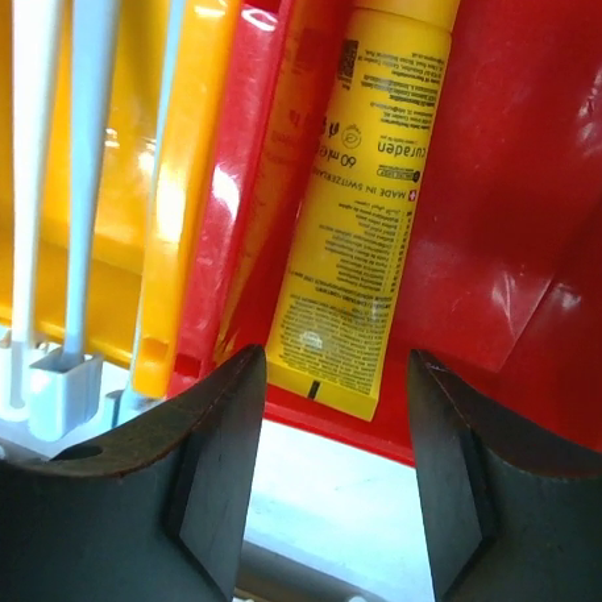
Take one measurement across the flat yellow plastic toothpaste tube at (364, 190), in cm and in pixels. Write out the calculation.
Real span ≈ 3.2 cm
Edges: (310, 179), (416, 201)
Span in pixels = √((416 − 310)² + (201 − 179)²) = 108 px
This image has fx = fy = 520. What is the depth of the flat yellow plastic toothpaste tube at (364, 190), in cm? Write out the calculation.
Distance = focal length × real span ÷ span in pixels = 520 × 3.2 ÷ 108 = 15.4 cm
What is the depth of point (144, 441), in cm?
7.9
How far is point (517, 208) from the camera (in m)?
0.181
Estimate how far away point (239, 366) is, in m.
0.123
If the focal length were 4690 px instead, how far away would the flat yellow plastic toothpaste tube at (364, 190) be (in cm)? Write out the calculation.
Distance = focal length × real span ÷ span in pixels = 4690 × 3.2 ÷ 108 = 139.0 cm
